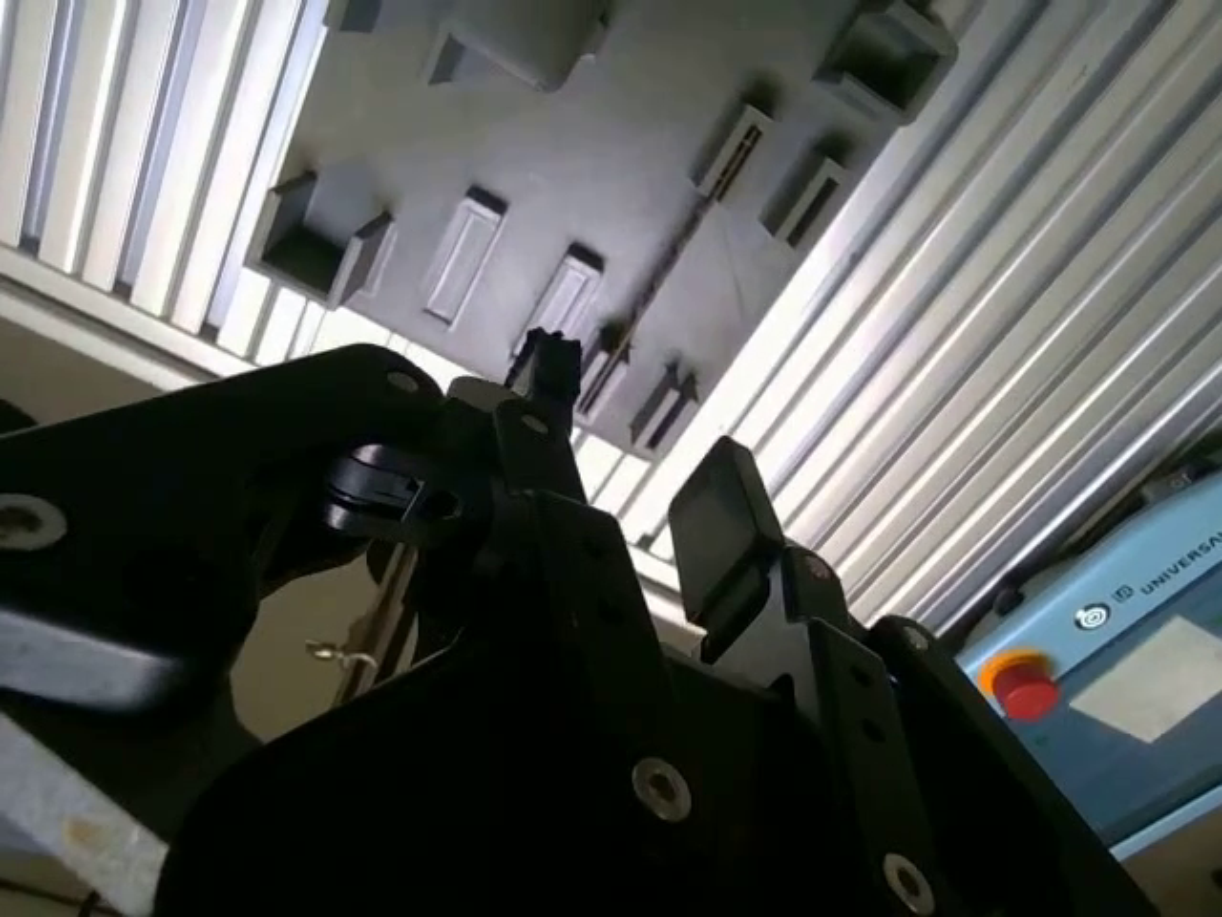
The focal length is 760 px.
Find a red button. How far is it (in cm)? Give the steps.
Pixel: (1024, 688)
Endpoints: (1010, 665), (1042, 717)
Apparent span = √((1042 - 1010)² + (717 - 665)²) = 61 px
Real span ≈ 3.0 cm
Depth = focal length × real span / apparent span = 760 × 3.0 / 61 = 37.4 cm
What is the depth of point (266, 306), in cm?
34.3
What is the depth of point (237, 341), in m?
0.351
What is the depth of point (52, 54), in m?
0.292
